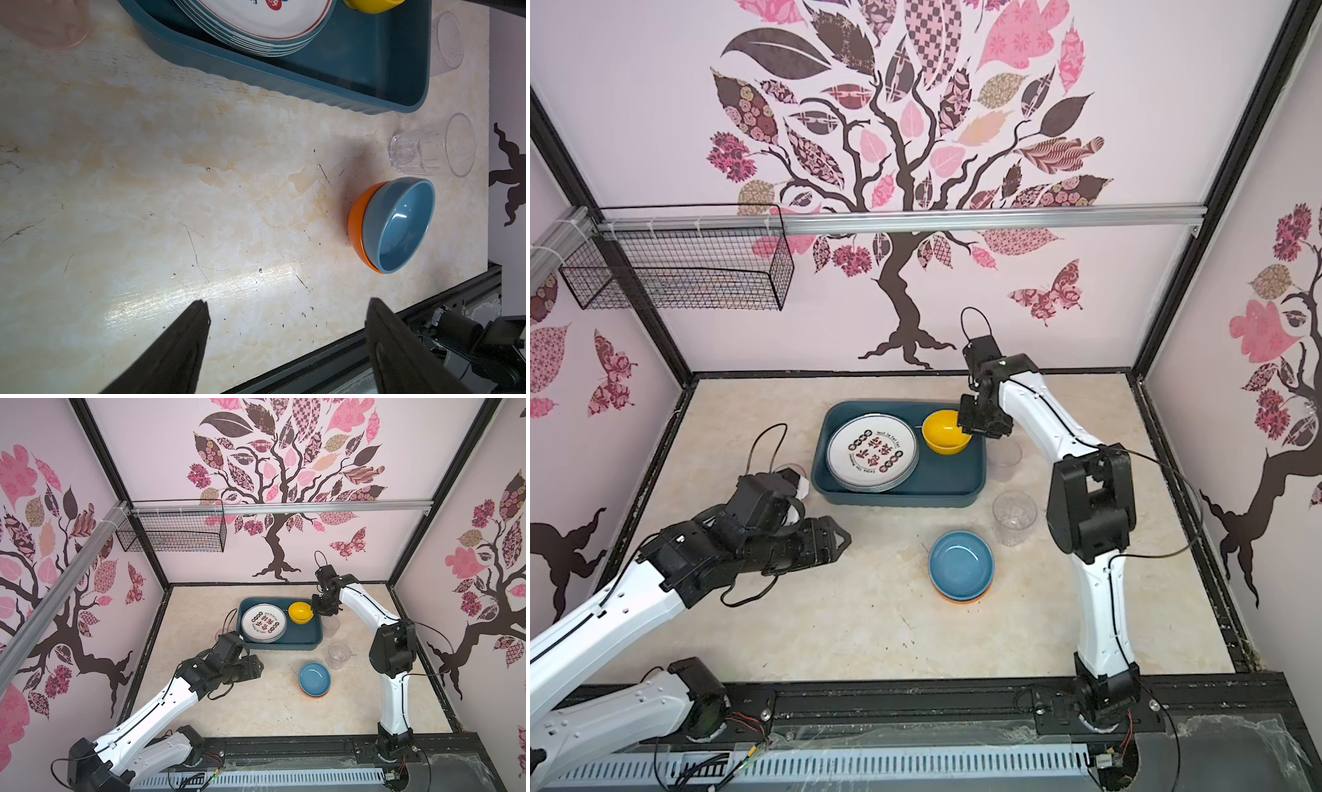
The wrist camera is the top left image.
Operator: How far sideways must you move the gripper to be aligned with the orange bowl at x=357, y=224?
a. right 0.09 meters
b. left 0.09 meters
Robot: a
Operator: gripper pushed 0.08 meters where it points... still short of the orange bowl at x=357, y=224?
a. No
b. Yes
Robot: b
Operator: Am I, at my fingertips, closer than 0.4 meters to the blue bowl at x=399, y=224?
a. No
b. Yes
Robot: b
